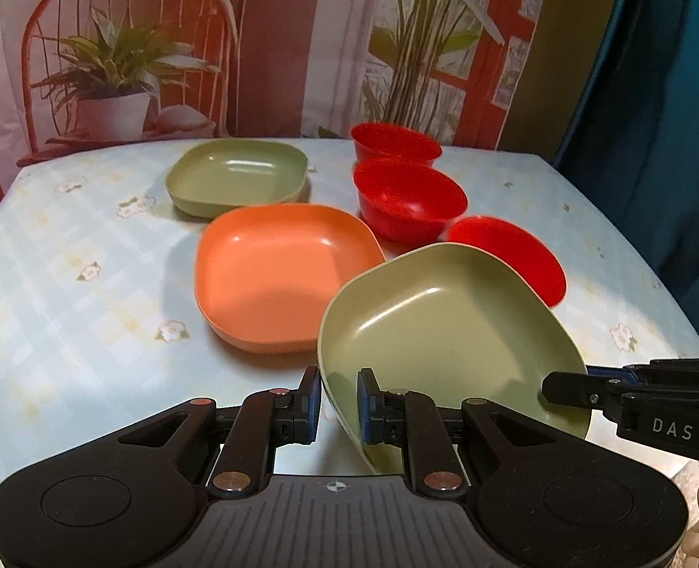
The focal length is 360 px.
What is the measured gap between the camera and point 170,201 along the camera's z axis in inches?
12.98

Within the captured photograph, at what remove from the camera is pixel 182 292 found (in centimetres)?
25.5

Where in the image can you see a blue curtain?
(655, 157)

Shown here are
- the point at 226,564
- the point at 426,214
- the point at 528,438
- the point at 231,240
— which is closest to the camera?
the point at 226,564

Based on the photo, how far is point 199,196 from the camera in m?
0.337

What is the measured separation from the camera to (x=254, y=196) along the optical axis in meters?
0.353

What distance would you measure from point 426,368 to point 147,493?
0.147 metres

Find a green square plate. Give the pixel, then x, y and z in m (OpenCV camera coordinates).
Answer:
(448, 330), at (0.054, 0.025, 0.190)

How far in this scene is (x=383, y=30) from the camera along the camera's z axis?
0.449 m

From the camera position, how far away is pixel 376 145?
450mm

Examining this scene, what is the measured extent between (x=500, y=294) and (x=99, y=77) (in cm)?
62.3

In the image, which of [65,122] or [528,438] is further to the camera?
[65,122]

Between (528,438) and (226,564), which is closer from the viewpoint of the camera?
(226,564)

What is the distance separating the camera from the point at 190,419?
0.256 ft

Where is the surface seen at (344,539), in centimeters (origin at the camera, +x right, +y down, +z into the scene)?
(0.0, 4.0, 4.5)

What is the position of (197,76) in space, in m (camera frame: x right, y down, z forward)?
(-0.233, -0.325, 0.453)

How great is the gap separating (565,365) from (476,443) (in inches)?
5.01

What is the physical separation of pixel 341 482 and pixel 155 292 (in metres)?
0.243

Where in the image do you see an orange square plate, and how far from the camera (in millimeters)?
(281, 278), 279 millimeters

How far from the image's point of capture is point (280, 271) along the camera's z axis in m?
0.284
